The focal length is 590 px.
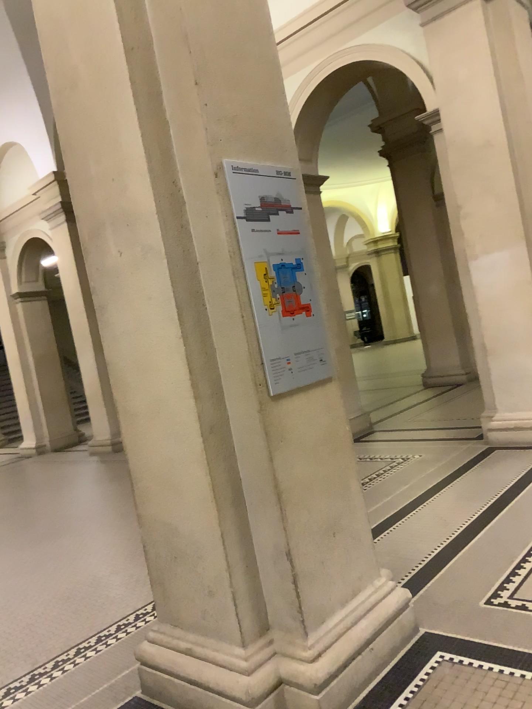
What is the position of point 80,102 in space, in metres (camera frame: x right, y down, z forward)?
(-0.75, -0.99, 2.40)

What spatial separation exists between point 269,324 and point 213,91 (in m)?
0.91

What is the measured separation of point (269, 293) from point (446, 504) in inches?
98.9

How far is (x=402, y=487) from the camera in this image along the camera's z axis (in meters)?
4.59

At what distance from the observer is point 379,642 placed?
238 centimetres

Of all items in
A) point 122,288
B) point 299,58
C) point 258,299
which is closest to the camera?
point 258,299

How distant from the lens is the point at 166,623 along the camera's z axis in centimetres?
255

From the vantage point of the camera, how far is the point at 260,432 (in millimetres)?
2221

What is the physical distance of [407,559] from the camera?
3293 mm

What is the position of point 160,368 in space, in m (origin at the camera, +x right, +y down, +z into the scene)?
(-0.41, 0.08, 2.32)

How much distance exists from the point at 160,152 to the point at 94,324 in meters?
0.80

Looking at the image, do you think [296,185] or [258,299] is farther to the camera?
[296,185]

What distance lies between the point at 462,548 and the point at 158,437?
196 cm

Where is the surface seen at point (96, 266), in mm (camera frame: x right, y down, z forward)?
(-713, -344, 2510)

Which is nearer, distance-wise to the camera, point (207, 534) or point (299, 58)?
point (207, 534)

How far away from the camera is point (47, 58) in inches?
99.5

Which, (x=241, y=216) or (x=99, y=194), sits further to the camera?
(x=99, y=194)

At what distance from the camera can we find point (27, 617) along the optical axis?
3.51 metres

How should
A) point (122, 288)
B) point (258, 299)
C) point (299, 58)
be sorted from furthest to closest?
point (299, 58)
point (122, 288)
point (258, 299)

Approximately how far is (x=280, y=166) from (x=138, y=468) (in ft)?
4.61

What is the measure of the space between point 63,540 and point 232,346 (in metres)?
3.48

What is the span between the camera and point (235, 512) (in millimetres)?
2270

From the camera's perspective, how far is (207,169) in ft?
7.28
